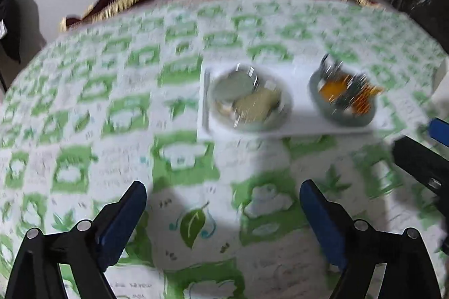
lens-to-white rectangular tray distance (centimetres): 15.7
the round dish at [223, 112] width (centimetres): 6.7
